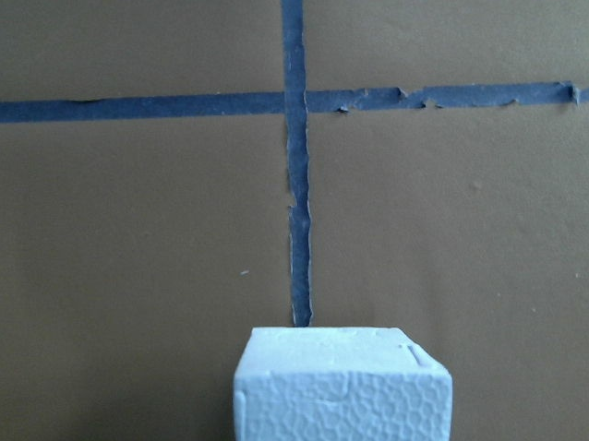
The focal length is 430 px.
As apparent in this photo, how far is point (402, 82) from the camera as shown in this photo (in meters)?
0.194

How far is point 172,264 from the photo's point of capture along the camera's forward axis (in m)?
0.193

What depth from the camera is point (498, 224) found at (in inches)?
7.59

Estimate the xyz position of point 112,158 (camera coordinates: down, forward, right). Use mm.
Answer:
(-28, 194, -83)

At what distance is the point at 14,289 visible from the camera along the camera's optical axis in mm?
194

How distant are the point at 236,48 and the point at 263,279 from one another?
106 mm

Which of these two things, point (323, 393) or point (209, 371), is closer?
point (323, 393)

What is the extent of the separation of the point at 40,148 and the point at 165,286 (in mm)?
85

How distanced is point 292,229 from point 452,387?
0.102 metres

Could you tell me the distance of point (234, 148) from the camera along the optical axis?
0.636 ft

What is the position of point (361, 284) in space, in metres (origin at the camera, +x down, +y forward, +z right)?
(0.029, 0.193, 0.030)

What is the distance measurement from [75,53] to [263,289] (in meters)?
0.138

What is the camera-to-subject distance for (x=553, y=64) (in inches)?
7.61

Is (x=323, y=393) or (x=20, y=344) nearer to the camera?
(x=323, y=393)

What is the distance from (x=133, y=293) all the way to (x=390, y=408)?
12.5 cm

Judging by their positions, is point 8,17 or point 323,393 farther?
point 8,17

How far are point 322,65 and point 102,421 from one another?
0.190m

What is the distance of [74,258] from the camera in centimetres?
19.4

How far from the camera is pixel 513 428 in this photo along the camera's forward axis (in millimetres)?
192

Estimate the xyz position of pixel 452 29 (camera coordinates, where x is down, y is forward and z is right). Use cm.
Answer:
(-8.7, 19.4, 7.2)

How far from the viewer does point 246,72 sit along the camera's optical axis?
0.637ft
